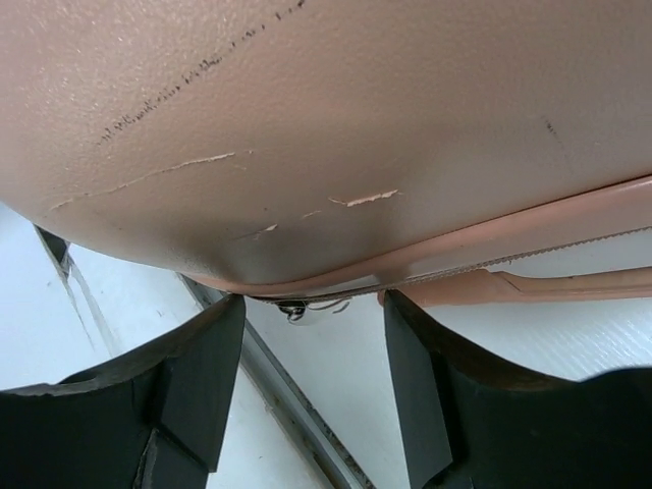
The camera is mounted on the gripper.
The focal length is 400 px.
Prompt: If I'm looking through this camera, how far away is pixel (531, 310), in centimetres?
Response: 21.7 centimetres.

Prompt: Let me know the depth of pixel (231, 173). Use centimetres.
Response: 8.7 centimetres.

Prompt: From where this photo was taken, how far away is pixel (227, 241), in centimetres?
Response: 10.7 centimetres.

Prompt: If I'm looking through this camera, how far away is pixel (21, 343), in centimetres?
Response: 41.5 centimetres.

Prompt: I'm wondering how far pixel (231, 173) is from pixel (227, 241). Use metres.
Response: 0.025 metres.

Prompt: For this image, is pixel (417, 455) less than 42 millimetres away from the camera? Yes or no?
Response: No.

